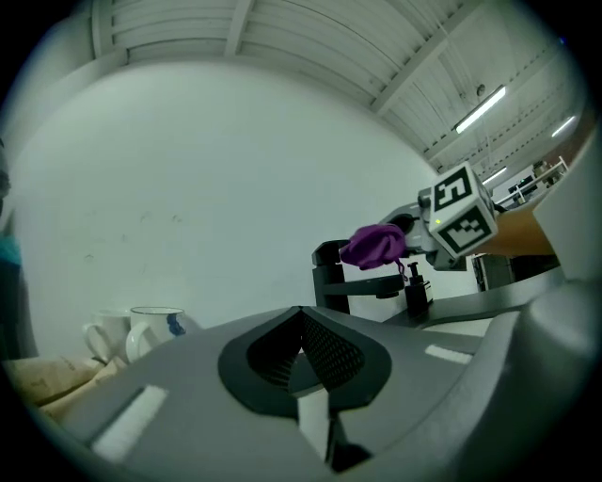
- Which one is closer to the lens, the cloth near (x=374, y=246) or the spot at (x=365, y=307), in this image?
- the cloth near (x=374, y=246)
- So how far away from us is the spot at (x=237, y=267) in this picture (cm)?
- 23.1 centimeters
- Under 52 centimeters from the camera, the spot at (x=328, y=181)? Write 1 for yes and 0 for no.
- 1
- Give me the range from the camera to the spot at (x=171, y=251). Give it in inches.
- 7.6 inches
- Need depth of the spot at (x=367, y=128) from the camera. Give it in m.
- 0.896 meters
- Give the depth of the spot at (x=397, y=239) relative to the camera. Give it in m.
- 0.183 meters
